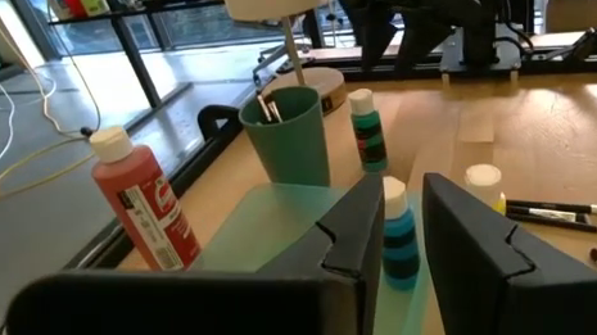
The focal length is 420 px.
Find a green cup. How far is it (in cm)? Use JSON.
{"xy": [288, 141], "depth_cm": 40.8}
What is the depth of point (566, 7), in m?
1.996
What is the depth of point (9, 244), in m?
1.892
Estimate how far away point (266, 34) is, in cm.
361.0
